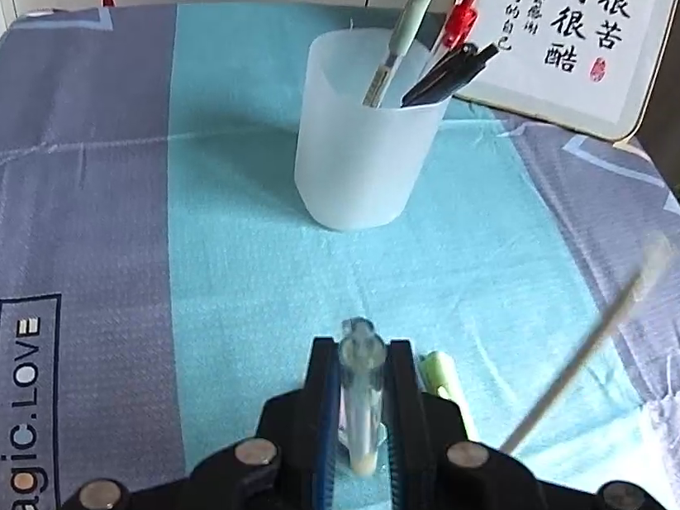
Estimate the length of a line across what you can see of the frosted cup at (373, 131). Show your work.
Real size ~ 6.9 cm
Opposite edges: (300, 122), (433, 139)
Apparent size = sqrt((433 - 300)**2 + (139 - 122)**2) = 134 px
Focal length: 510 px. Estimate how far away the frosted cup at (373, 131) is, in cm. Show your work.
Depth = focal length * real size / apparent size = 510 * 6.9 / 134 = 26.3 cm
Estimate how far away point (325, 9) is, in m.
0.457
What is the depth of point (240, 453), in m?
0.078
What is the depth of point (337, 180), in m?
0.265
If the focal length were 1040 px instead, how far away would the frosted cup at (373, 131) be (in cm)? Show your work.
Depth = focal length * real size / apparent size = 1040 * 6.9 / 134 = 53.6 cm
